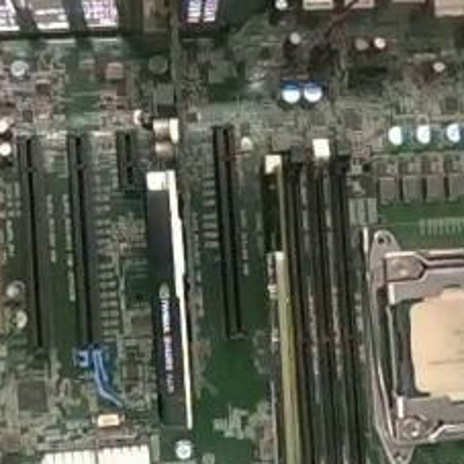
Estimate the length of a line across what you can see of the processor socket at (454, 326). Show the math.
Actual span: about 8.3 cm
Edge pixels: (452, 249), (459, 439)
Apparent span = sqrt((459 - 452)^2 + (439 - 249)^2) = 190 px
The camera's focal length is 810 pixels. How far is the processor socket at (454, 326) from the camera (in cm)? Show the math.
Depth = focal length * actual span / apparent span = 810 * 8.3 / 190 = 35.4 cm
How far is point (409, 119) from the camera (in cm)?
36.0
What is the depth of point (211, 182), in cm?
34.9
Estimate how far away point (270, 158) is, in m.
0.33
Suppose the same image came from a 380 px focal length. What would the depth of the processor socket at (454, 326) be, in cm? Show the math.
Depth = focal length * actual span / apparent span = 380 * 8.3 / 190 = 16.6 cm
